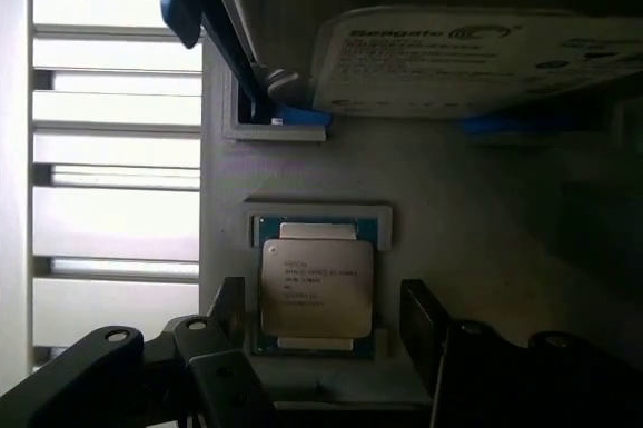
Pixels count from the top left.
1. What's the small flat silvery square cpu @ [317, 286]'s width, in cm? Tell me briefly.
4.2 cm
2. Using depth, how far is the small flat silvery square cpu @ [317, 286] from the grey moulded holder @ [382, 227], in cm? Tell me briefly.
Close to 3.3 cm.
